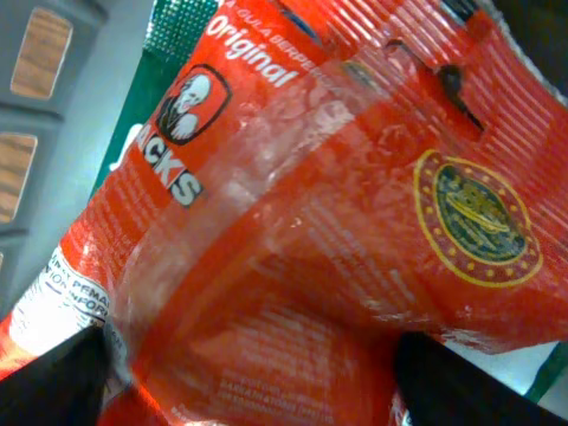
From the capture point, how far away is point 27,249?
110 mm

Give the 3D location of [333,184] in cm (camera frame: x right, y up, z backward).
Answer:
(0.8, 0.5, -6.5)

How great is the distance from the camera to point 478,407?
0.215ft

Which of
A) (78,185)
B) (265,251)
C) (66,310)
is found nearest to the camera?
(265,251)

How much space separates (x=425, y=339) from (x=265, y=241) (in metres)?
0.046

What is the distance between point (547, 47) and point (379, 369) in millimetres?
80

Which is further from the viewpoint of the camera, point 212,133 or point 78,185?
point 78,185

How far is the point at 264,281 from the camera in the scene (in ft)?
0.217

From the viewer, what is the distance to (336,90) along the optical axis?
68 millimetres

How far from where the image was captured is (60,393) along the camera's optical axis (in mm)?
72

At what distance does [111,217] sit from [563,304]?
0.087 meters

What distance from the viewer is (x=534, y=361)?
0.104 meters

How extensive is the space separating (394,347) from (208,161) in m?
0.054

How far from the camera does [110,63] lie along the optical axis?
0.102m

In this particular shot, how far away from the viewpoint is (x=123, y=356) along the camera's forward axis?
0.075 m

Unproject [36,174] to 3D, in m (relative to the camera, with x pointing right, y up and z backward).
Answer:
(-0.070, 0.011, -0.101)

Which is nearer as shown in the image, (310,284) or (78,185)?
(310,284)

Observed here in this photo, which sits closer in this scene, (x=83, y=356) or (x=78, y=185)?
(x=83, y=356)

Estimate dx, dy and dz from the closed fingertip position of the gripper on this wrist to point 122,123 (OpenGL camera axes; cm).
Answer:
(-3.8, 6.0, -1.5)

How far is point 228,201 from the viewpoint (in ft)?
0.217

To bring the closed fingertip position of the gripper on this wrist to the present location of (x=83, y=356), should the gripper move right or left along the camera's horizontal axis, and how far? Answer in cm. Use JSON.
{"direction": "left", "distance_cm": 3.5}

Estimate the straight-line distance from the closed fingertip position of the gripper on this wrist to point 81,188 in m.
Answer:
0.068

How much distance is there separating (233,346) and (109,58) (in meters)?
0.084

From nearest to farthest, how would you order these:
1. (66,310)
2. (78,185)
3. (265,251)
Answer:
(265,251)
(66,310)
(78,185)

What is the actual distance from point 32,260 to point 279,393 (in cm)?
8.9

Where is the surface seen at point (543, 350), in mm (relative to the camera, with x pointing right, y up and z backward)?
(66, -35, -104)
